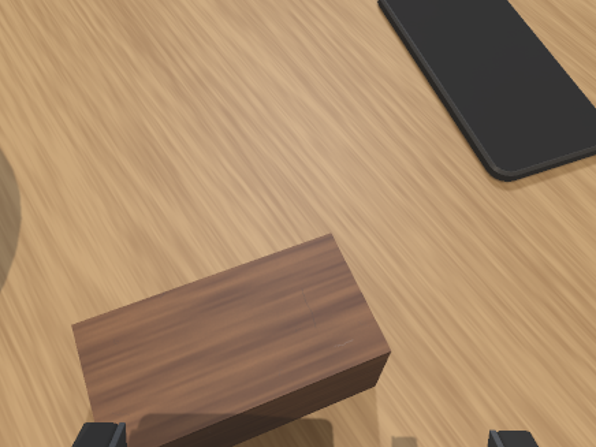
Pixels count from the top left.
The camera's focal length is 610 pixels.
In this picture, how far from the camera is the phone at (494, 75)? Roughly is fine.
35 centimetres
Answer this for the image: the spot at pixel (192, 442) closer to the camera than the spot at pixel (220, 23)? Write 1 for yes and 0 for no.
1
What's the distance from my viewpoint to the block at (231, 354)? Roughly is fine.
22 centimetres
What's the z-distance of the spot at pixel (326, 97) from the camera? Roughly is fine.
35 centimetres
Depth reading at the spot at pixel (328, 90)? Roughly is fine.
35 centimetres
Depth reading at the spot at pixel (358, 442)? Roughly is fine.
25 centimetres
